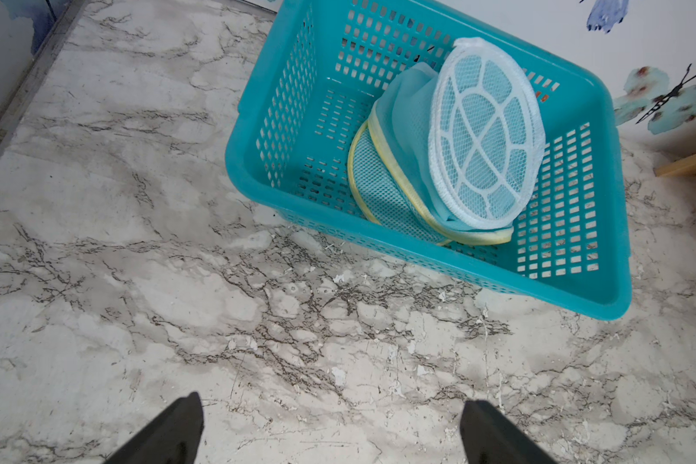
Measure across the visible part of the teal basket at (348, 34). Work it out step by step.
True span: about 35.7 cm
Edges: (252, 72), (625, 199)
Apparent span = sqrt((625 - 252)^2 + (199 - 72)^2) = 394 px
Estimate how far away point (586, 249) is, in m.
0.282
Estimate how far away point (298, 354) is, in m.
0.281
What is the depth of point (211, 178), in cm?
31.2
